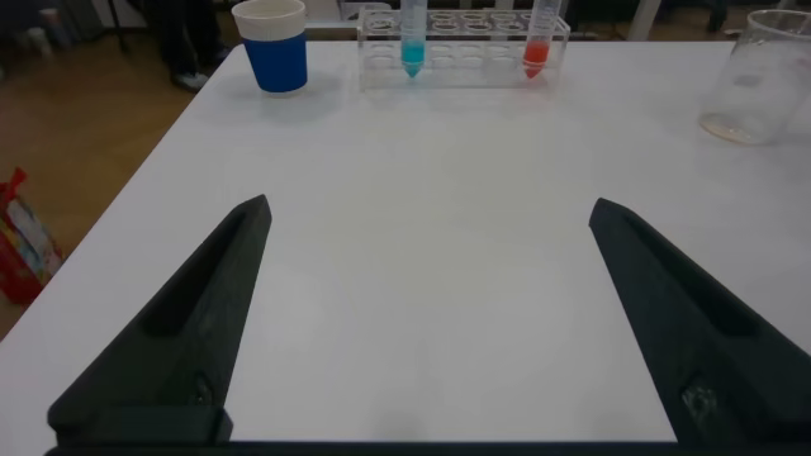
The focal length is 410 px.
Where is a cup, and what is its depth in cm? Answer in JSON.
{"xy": [271, 19], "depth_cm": 41.2}
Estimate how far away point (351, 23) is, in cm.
198.5
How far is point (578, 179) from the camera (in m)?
0.37
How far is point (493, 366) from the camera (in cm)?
23.9
